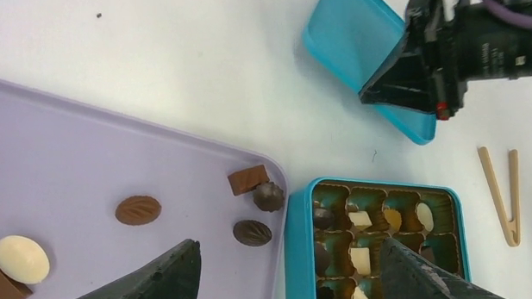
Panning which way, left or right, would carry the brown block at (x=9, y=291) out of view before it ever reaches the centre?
right
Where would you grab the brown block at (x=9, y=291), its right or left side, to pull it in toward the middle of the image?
right
